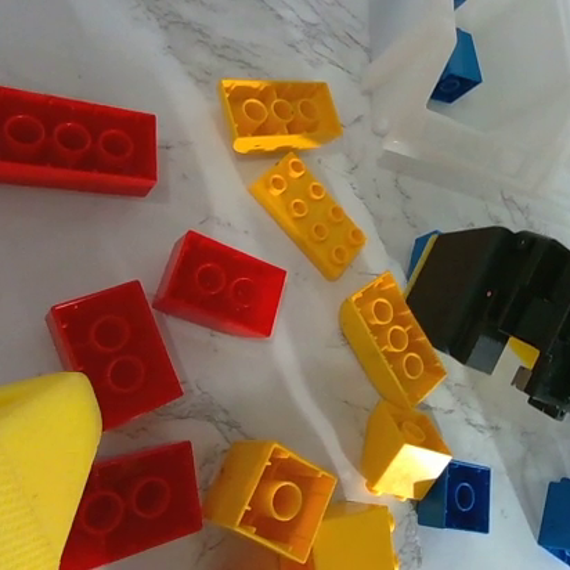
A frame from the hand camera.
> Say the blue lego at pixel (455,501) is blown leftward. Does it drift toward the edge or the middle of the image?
the middle
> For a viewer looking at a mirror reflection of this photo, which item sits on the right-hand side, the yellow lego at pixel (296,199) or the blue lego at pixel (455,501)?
the yellow lego
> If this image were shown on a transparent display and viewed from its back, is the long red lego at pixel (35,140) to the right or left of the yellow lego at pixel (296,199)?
right
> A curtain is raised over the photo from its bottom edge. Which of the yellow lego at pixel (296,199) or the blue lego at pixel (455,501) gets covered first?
the blue lego
